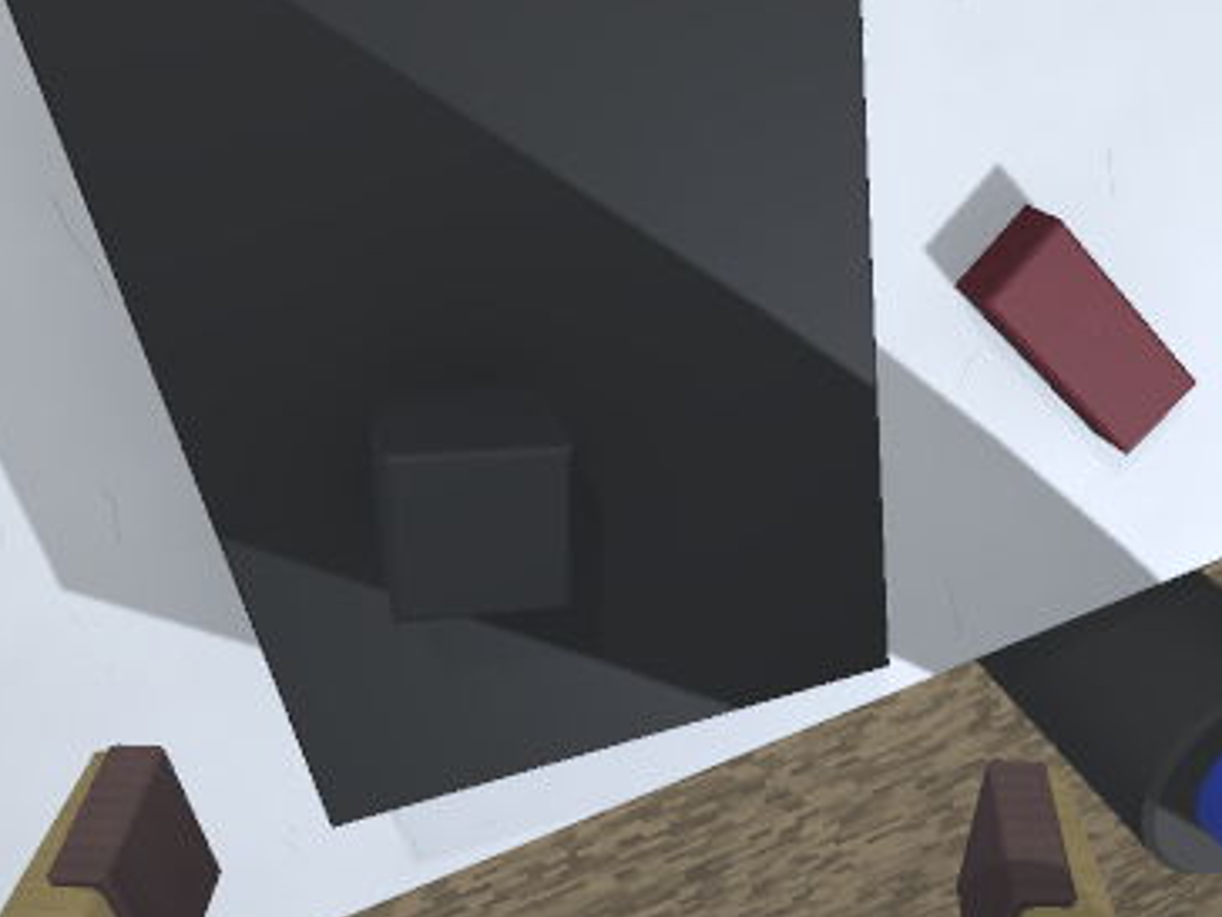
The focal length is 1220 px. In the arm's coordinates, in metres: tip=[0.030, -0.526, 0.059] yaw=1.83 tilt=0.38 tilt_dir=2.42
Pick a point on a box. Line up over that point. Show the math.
Box: at (501, 253)
Going straight down, the gripper lands at: (471, 501)
Offset right in the image ≈ 0.013 m
Offset up in the image ≈ 0.032 m
Image right, in the arm's axes = (cos(yaw), sin(yaw)) = (cos(1.83), sin(1.83)) = (-0.256, 0.967)
Image up, in the arm's axes = (-sin(yaw), cos(yaw)) = (-0.967, -0.256)
Move = offset right × image right + offset up × image up = 0.013 × (-0.256, 0.967) + 0.032 × (-0.967, -0.256) = (-0.034, 0.004) m
Goal = tip + move = (0.030, -0.526) + (-0.034, 0.004) = (-0.004, -0.522) m
Distance to move = √((-0.034)² + 0.004²) = 0.034 m
Lined up already (within 0.02 m)? 0.034 ≥ 0.02, so no
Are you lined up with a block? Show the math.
Block: at (1075, 327)
Going straight down, the gripper lands at: (471, 501)
Offset right in the image ≈ 0.166 m
Offset up in the image ≈ -0.012 m, after correcting for the viewing angle (in raw pixels, the point is above the landing spot)
Image right, in the arm's axes = (cos(yaw), sin(yaw)) = (cos(1.83), sin(1.83)) = (-0.256, 0.967)
Image up, in the arm's axes = (-sin(yaw), cos(yaw)) = (-0.967, -0.256)
Move = offset right × image right + offset up × image up = 0.166 × (-0.256, 0.967) + (-0.012) × (-0.967, -0.256) = (-0.031, 0.164) m
Goal = tip + move = (0.030, -0.526) + (-0.031, 0.164) = (-0.001, -0.362) m
Distance to move = √((-0.031)² + 0.164²) = 0.167 m
Lined up (within 0.02 m)? 0.167 ≥ 0.02, so no
